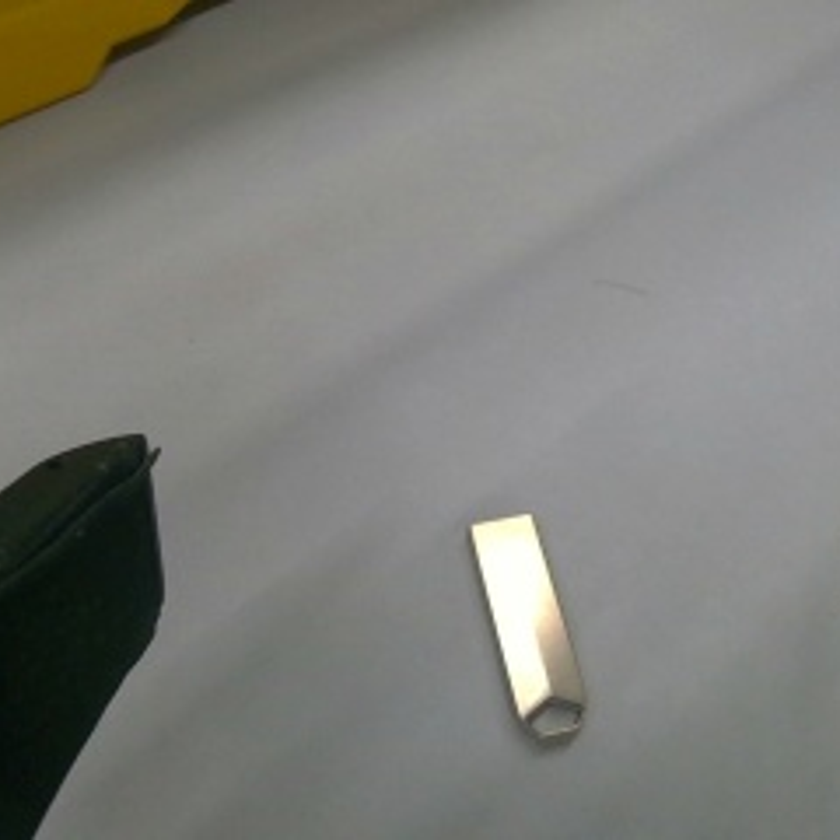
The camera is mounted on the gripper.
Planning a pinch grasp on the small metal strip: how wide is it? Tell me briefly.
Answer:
I'd put it at 1.3 cm.
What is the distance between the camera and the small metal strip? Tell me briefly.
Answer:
Estimated at 13.1 cm.
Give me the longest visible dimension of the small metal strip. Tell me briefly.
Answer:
About 3.8 cm, I think.
